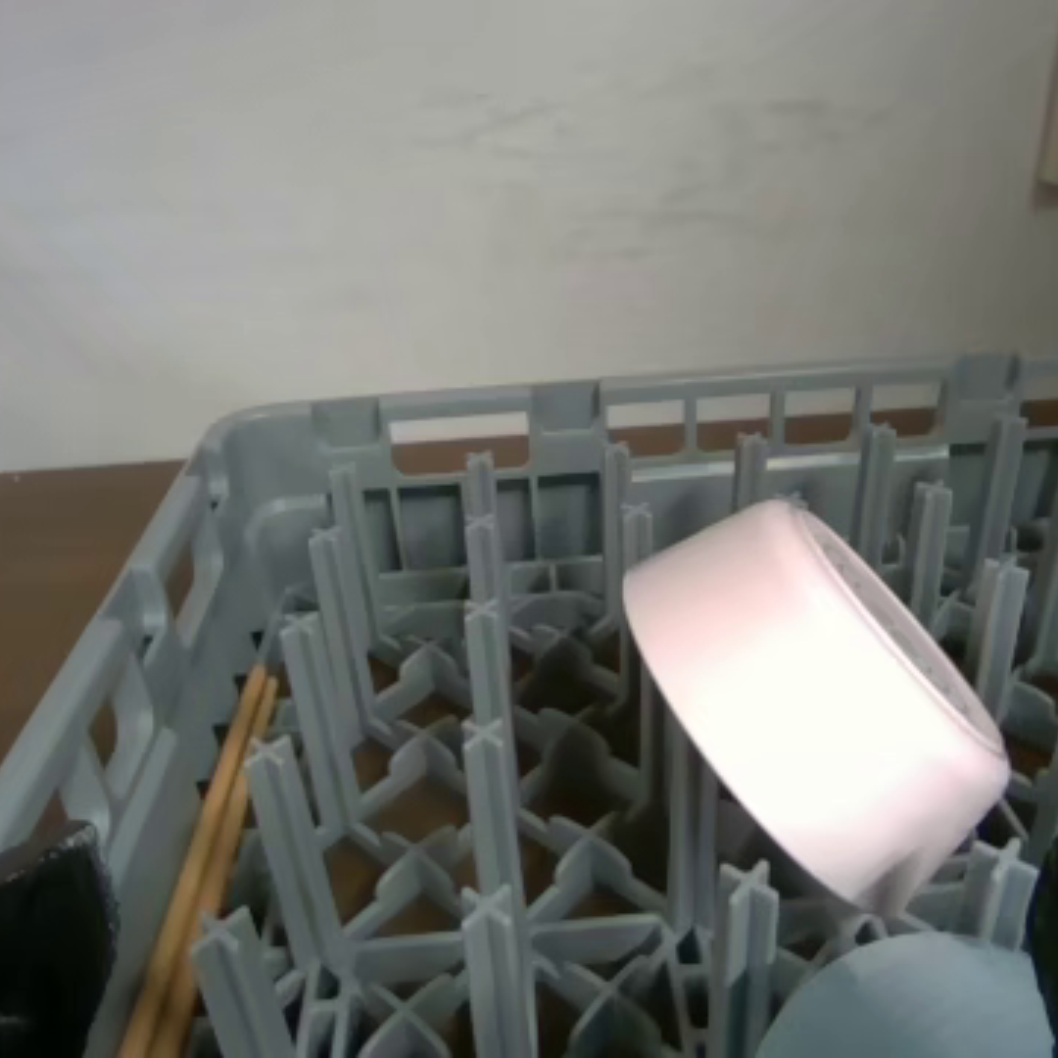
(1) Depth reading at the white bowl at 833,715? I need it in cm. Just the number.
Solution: 22.0
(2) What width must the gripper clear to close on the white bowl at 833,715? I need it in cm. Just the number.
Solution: 9.9
